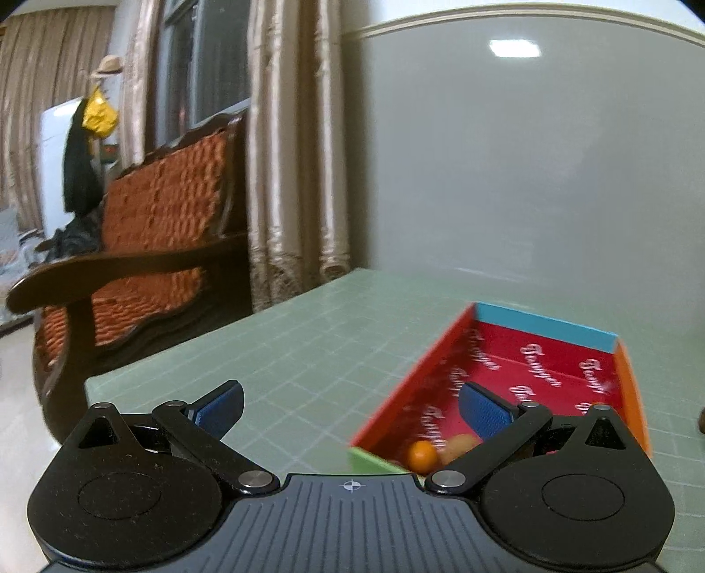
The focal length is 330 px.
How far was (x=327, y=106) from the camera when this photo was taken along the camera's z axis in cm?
57.1

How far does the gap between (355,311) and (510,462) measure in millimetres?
395

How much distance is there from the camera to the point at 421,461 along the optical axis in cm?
18.8

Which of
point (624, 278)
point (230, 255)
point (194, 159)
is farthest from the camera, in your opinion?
point (194, 159)

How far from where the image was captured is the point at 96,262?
451 mm

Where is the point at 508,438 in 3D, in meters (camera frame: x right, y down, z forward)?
(0.041, 0.035, 0.074)

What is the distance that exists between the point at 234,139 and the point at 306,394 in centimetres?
67.0

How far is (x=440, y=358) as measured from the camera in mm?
259

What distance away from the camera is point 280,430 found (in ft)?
0.787

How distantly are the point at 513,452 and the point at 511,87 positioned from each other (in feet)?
1.946

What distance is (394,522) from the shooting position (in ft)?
0.160

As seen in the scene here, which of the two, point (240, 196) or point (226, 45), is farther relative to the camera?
point (226, 45)

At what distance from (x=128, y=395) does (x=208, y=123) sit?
0.884 m

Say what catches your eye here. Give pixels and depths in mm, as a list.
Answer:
- small orange fruit [422, 455]: 190 mm
- red box [520, 366]: 311 mm
- table [309, 344]: 371 mm

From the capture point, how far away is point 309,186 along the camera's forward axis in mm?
648

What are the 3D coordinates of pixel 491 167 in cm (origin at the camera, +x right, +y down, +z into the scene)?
(24.5, -23.7, 50.3)

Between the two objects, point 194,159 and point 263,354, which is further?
point 194,159

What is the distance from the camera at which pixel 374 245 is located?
70.4cm
